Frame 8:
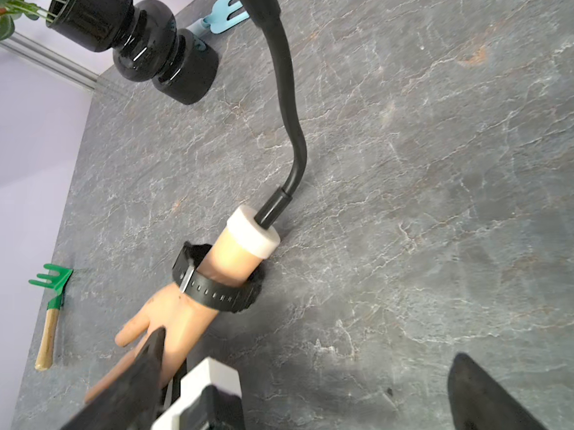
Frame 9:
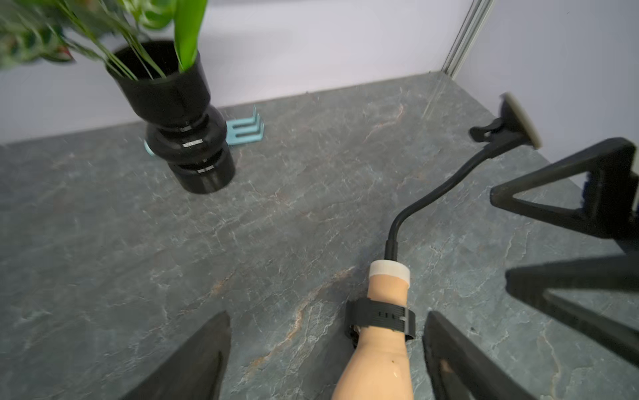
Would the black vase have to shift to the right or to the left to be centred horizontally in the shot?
Right
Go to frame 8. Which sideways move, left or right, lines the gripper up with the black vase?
Left
